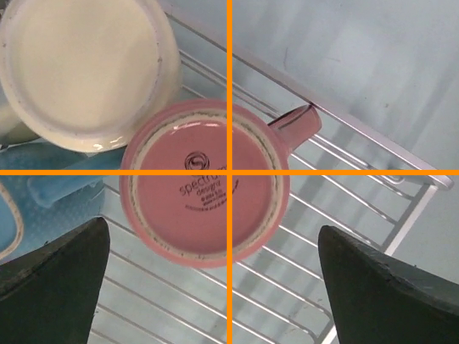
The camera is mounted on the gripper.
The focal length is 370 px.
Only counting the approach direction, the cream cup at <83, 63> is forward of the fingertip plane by 10.0 cm.
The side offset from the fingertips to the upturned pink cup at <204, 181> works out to 0.4 cm left.
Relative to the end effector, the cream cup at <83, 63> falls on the left.
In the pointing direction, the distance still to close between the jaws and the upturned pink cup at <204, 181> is 3.8 cm.
